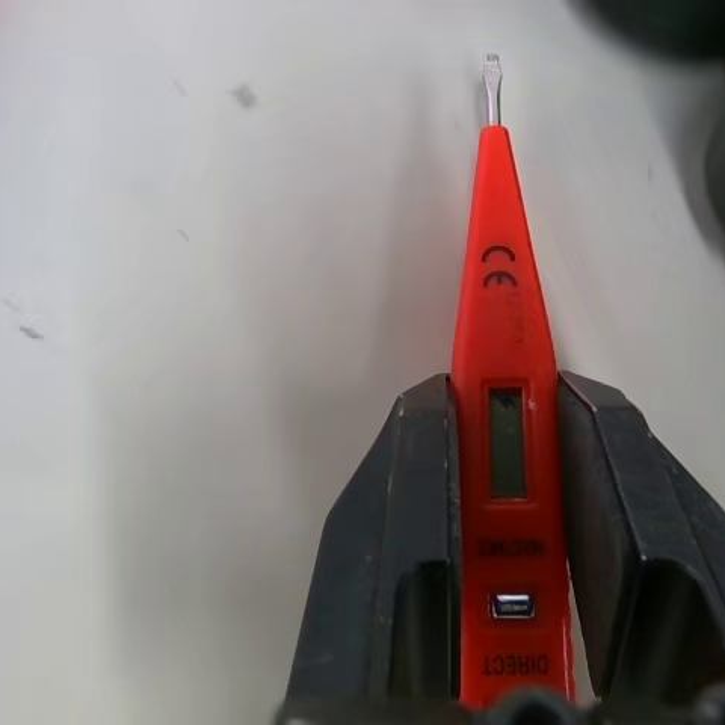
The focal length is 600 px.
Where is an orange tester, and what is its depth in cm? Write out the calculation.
Location: (503, 438)
Endpoints: (452, 381), (556, 378)
Apparent span = √((556 - 452)² + (381 - 378)²) = 104 px
True span ≈ 1.6 cm
Depth = focal length · true span / apparent span = 600 · 1.6 / 104 = 9.2 cm
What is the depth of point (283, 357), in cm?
10.5
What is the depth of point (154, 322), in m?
0.106
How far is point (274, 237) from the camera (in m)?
0.111
